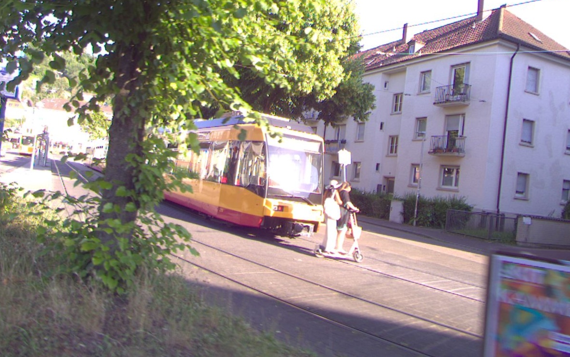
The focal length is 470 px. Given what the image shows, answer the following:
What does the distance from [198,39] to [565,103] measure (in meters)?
29.4

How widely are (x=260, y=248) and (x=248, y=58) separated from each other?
6053 millimetres

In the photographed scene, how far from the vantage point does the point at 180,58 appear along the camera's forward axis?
4997 mm

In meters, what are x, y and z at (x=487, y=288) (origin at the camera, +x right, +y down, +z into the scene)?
(4.15, 2.15, 9.95)

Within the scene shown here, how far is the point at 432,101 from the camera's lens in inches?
1177

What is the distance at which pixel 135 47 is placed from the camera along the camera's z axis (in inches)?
170

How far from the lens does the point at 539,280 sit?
11592 millimetres

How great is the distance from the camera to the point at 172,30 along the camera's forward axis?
166 inches

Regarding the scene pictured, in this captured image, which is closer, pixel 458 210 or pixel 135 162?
pixel 135 162

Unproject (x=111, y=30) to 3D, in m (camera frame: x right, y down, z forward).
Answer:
(-1.51, -1.24, 4.03)

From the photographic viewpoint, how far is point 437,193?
94.6ft

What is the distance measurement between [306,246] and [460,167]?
57.9 feet

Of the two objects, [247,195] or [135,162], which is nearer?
[135,162]

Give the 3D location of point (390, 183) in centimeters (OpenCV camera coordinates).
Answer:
(744, 32, 3401)

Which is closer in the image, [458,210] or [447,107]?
[458,210]

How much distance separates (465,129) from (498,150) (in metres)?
2.09

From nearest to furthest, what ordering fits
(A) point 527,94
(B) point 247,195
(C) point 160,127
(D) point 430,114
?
(C) point 160,127 → (B) point 247,195 → (A) point 527,94 → (D) point 430,114

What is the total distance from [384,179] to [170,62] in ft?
100

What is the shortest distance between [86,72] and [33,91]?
148cm

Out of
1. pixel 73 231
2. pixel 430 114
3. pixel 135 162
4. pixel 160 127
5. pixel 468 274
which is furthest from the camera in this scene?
pixel 430 114

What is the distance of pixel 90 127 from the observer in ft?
17.2

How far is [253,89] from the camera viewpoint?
23.0 metres

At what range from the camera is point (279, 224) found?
13.1 metres
